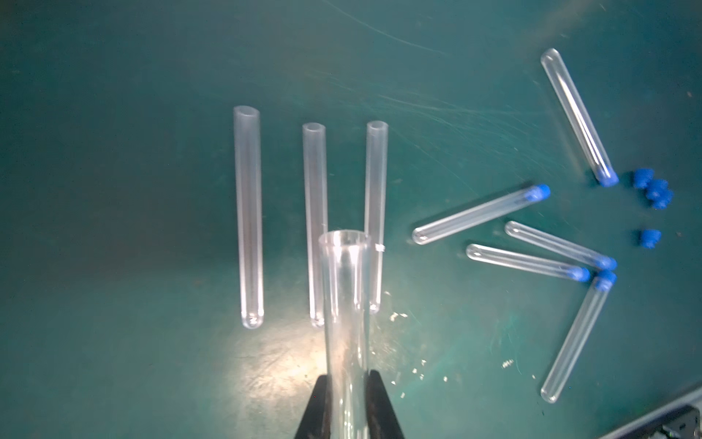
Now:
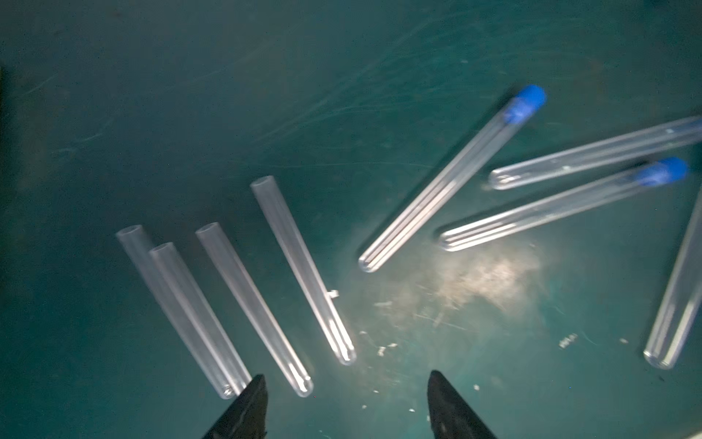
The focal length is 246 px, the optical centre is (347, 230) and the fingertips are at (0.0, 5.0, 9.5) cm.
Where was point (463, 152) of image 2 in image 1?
[497, 200]
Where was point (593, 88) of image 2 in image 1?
[563, 207]
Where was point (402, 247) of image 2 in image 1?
[444, 238]
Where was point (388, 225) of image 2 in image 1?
[441, 218]
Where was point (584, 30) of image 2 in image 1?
[566, 175]
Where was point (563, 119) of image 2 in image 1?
[545, 216]
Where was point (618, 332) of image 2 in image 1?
[532, 369]
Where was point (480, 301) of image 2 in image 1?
[470, 308]
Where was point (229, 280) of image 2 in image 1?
[308, 185]
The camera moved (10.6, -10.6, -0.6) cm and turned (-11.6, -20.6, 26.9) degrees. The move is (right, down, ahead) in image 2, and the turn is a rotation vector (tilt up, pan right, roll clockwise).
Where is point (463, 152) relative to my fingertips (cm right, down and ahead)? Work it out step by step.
Match in image 1: (497, 200)
Lens distortion: small
Without the rotation = (497, 200) rotated by (11.6, 20.6, -26.9) degrees = (618, 1)
Shift in x = 618 - 463 = 155 px
Pixels from centre = 618 - 347 = 271 px
Depth = (focal length * move right - pixels from centre * move ahead) / shift = (246 * 10.6 - 271 * (-0.6)) / 155 = (2607.6 - (-162.6)) / 155 = 2770.2 / 155 = 17.9 cm
Right of the camera: about 8.4 cm
Down from the camera: about -5.3 cm
From the fingertips = (right, down, depth) - fingertips = (8.4, -5.3, 17.9) - (0.0, 5.0, 9.5) = (8.4, -10.3, 8.4) cm
Is that point where the fingertips would close? no
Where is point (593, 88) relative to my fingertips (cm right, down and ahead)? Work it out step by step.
Match in image 1: (563, 207)
Lens distortion: small
Without the rotation = (563, 207) rotated by (11.6, 20.6, -26.9) degrees = (767, -75)
Shift in x = 767 - 593 = 174 px
Pixels from centre = 767 - 347 = 420 px
Depth = (focal length * move right - pixels from centre * move ahead) / shift = (246 * 10.6 - 420 * (-0.6)) / 174 = (2607.6 - (-252)) / 174 = 2859.6 / 174 = 16.4 cm
Right of the camera: about 16.4 cm
Down from the camera: about -8.9 cm
From the fingertips = (right, down, depth) - fingertips = (16.4, -8.9, 16.4) - (0.0, 5.0, 9.5) = (16.4, -13.9, 6.9) cm
Is that point where the fingertips would close? no
